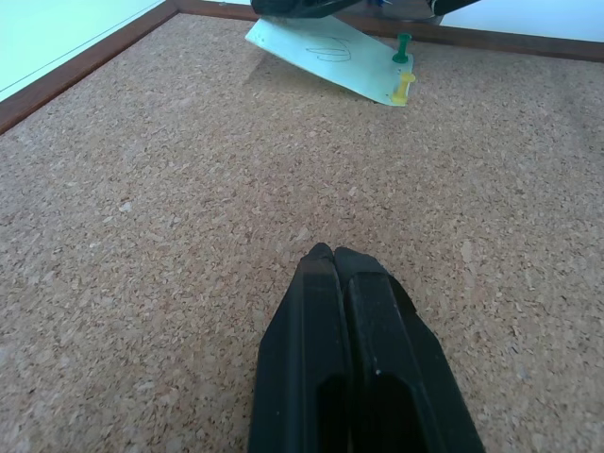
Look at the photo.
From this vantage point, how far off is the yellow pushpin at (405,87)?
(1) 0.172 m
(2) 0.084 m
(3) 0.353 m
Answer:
1
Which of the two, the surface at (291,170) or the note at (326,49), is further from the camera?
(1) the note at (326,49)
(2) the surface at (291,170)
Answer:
1
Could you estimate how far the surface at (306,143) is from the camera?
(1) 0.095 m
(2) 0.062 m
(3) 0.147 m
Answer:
3
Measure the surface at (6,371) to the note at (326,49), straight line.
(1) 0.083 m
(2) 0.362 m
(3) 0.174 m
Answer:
3
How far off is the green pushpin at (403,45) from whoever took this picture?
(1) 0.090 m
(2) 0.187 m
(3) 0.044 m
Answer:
2
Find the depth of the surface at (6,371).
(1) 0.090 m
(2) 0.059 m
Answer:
1
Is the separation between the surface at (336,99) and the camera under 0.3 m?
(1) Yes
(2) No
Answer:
1
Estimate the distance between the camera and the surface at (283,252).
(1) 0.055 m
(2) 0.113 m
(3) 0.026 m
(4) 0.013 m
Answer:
2
